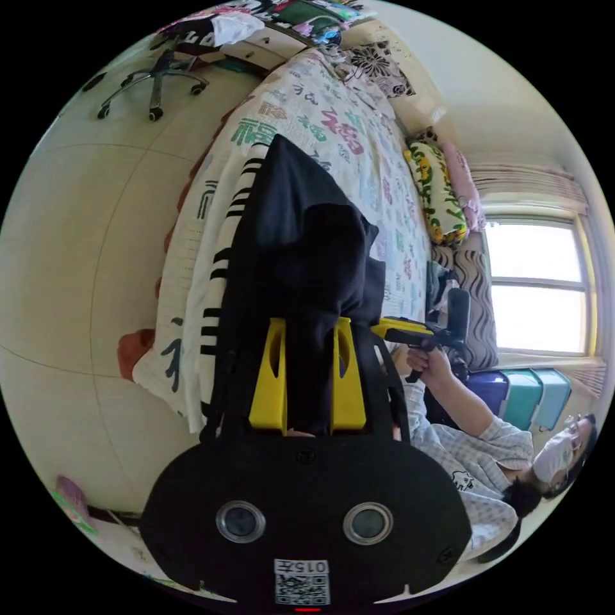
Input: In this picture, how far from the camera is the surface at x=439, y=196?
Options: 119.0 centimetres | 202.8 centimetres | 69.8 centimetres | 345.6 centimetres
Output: 119.0 centimetres
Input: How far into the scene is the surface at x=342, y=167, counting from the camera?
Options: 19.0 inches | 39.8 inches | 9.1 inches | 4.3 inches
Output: 19.0 inches
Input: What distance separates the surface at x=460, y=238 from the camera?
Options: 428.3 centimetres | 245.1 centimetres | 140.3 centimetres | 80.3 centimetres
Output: 140.3 centimetres
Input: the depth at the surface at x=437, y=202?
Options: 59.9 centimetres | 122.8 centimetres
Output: 122.8 centimetres
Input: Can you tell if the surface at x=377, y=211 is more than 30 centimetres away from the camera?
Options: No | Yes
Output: Yes
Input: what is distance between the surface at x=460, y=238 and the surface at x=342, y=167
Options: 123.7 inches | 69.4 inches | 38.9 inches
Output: 69.4 inches
